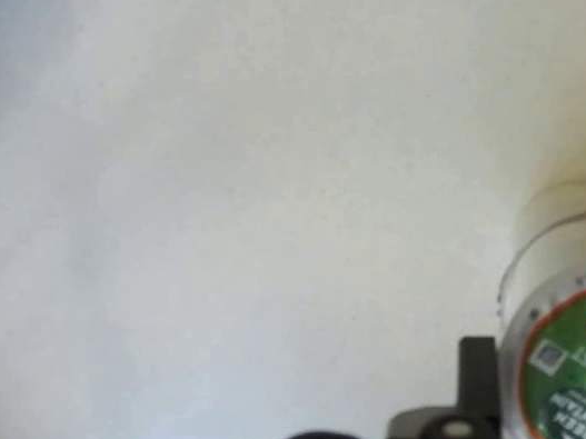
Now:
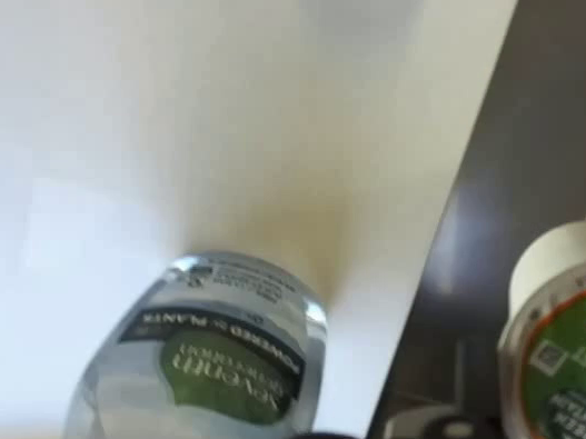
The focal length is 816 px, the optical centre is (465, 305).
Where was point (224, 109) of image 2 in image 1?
out of view
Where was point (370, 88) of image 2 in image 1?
out of view
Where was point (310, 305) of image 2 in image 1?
out of view
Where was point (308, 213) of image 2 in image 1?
out of view
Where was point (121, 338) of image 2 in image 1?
out of view
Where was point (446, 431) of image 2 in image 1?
on the gripper
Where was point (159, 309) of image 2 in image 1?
out of view
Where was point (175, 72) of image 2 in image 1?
out of view
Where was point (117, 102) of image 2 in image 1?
out of view
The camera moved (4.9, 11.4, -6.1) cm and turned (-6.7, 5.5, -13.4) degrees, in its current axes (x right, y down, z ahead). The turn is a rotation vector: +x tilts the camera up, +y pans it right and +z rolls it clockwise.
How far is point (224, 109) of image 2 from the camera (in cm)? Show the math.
Same point in image 1: out of view, so can't triangulate
Depth ~ 34.4 cm
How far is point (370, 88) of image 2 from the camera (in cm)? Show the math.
Same point in image 1: out of view, so can't triangulate
Depth ~ 33.9 cm
